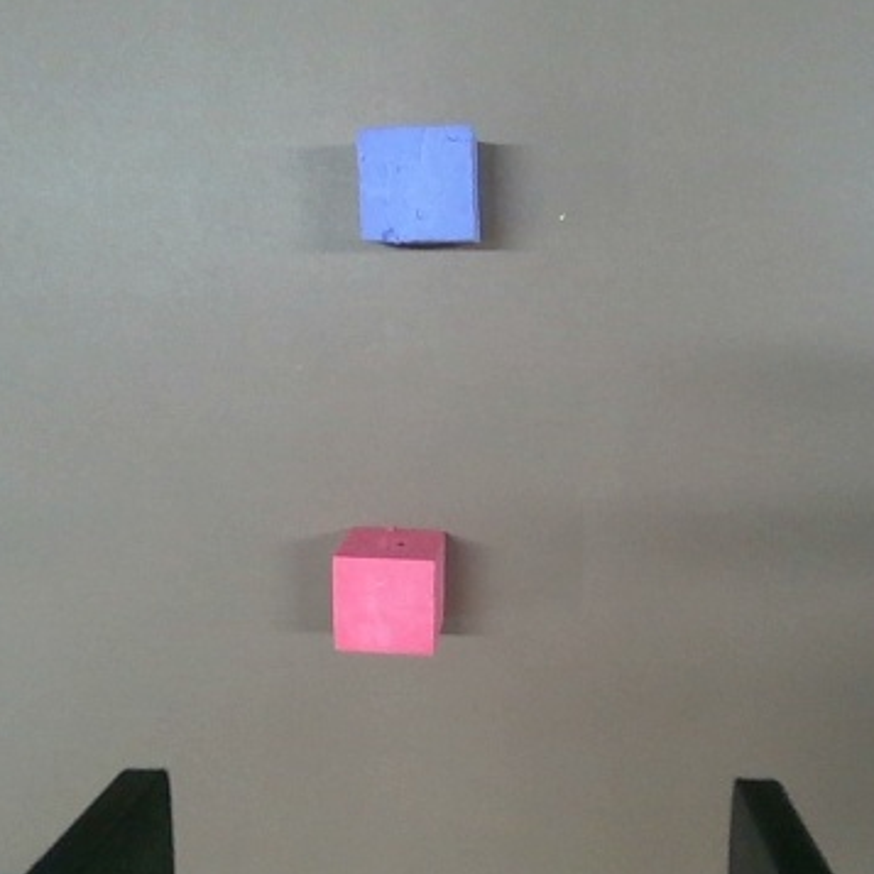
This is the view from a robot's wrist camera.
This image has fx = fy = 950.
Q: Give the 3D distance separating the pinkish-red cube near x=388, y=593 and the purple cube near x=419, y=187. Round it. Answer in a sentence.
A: As the crow flies, the pinkish-red cube near x=388, y=593 to the purple cube near x=419, y=187 is 23 cm.
